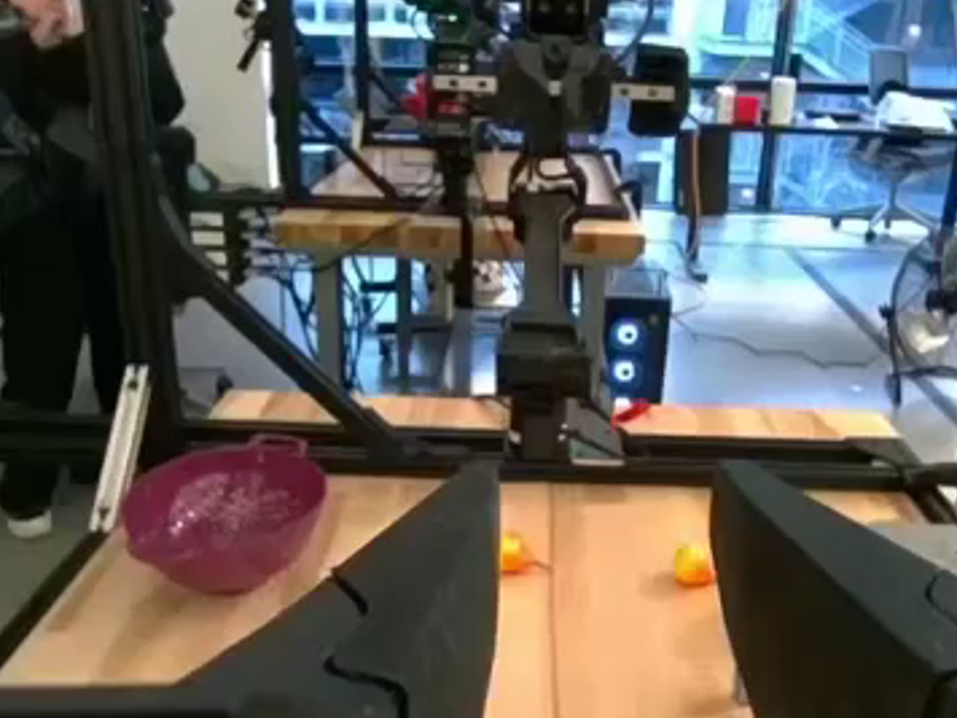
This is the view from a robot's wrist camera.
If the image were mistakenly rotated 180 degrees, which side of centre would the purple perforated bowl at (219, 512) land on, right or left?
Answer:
right
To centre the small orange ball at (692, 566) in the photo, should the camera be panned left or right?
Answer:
right
